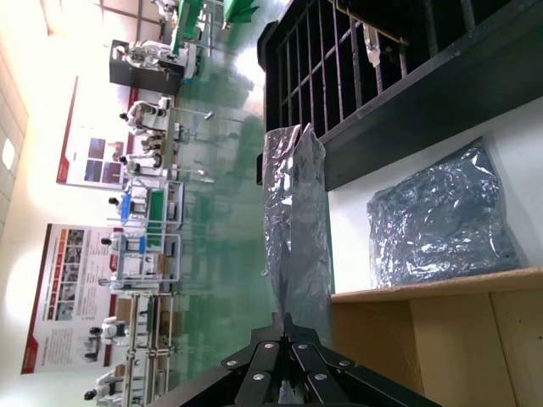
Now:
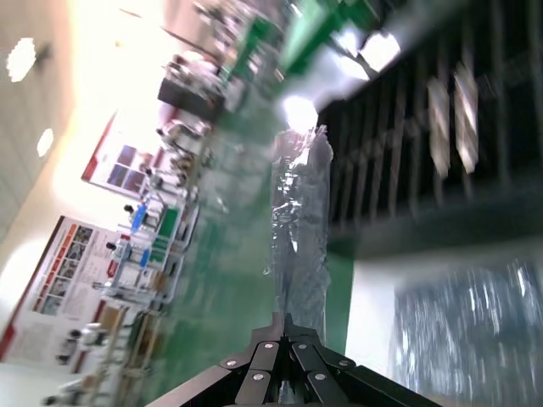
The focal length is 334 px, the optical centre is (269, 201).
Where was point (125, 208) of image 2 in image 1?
[110, 201]
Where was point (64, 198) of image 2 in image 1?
[46, 206]
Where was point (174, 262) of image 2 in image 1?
[172, 242]
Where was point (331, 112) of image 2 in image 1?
[273, 44]
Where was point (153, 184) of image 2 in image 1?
[132, 171]
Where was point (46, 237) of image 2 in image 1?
[39, 248]
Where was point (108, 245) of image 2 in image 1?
[103, 241]
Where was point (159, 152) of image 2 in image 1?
[129, 138]
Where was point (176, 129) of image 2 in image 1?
[138, 109]
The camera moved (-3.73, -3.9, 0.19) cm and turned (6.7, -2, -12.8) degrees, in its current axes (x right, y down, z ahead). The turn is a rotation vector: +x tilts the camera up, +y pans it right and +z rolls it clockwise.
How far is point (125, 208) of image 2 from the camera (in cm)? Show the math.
Same point in image 1: (110, 201)
Lens distortion: small
Corrected for the turn = (110, 201) rotated by (-6.7, 2, 12.8) degrees = (123, 206)
Parallax in x = 123 − 125 = -2 px, too small to triangulate
Depth by eye ≈ 686.2 cm
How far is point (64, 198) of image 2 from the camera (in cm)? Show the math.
Same point in image 1: (46, 206)
Lens distortion: small
Corrected for the turn = (46, 206) rotated by (-6.7, 2, 12.8) degrees = (62, 197)
Parallax in x = 62 − 64 = -2 px, too small to triangulate
Depth by eye ≈ 687.9 cm
